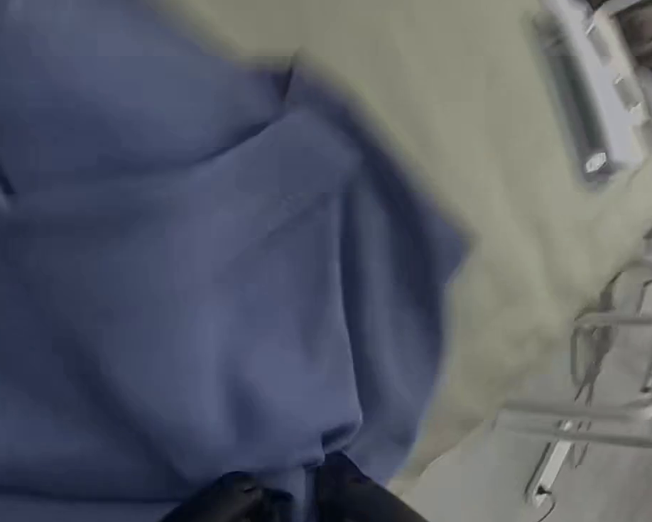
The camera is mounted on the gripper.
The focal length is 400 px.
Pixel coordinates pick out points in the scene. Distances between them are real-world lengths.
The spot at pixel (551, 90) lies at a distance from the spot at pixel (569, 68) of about 0.058 m.
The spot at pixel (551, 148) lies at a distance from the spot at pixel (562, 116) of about 0.045 m.
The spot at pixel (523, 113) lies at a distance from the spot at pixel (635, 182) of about 0.246 m.
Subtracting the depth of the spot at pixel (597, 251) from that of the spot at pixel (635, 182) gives 0.079 m.
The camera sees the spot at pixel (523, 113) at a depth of 0.228 m.
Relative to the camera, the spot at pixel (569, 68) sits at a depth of 0.281 m.
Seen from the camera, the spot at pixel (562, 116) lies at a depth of 0.260 m.
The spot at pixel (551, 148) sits 0.242 m from the camera.
